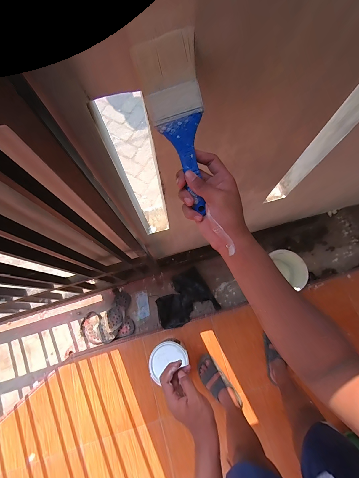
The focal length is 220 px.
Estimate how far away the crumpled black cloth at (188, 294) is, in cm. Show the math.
Opposite edges: (158, 319), (214, 295)
Actual size parallel to the image plane: about 34.5 cm
Size in the image = sqrt((214 - 158)^2 + (319 - 295)^2) = 61 px
Distance = focal length * actual size / size in the image = 220 * 34.5 / 61 = 124.4 cm
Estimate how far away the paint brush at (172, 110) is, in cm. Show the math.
Opposite edges: (180, 28), (199, 176)
Actual size parallel to the image plane: about 20.3 cm
Size in the image = sqrt((199 - 180)^2 + (176 - 28)^2) = 149 px
Distance = focal length * actual size / size in the image = 220 * 20.3 / 149 = 30.0 cm
